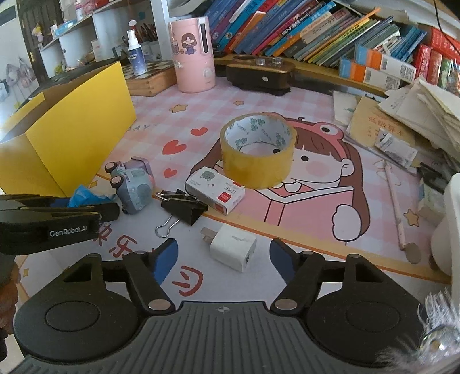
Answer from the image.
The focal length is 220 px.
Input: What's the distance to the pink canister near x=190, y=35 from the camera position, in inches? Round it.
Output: 13 inches
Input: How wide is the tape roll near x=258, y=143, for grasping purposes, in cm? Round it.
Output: 7 centimeters
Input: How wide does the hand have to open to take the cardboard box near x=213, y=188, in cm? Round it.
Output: 3 centimeters
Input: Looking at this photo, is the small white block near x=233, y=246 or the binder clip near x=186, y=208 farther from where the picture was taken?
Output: the binder clip
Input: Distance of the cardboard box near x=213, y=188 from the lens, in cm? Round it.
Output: 21 centimeters
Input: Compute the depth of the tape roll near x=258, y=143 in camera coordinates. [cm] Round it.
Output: 28 centimeters
